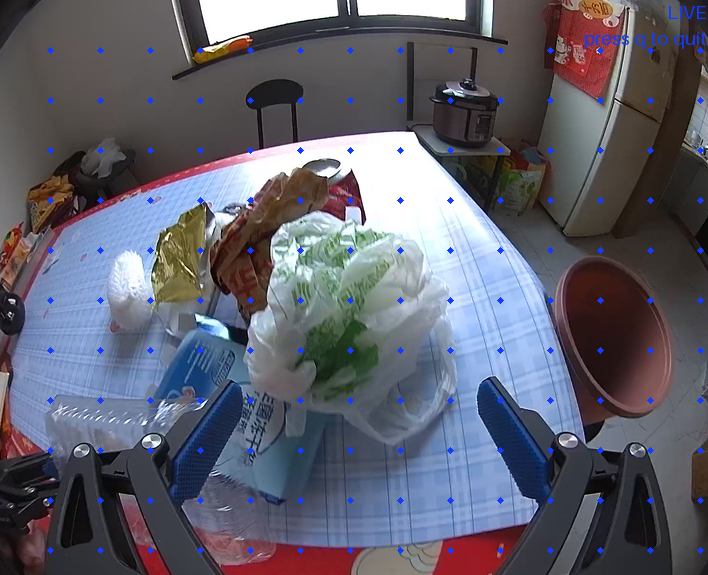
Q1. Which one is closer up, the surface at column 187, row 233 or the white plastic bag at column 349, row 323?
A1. white plastic bag at column 349, row 323

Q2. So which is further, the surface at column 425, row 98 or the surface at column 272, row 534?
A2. surface at column 425, row 98

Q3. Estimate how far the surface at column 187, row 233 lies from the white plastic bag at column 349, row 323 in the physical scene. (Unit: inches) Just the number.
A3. 8.5

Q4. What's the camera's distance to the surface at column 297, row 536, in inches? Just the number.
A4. 6.7

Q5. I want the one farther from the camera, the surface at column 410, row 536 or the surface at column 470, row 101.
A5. surface at column 470, row 101

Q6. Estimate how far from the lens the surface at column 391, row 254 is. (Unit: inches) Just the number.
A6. 8.2

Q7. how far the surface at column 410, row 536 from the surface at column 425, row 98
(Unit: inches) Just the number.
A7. 61.6

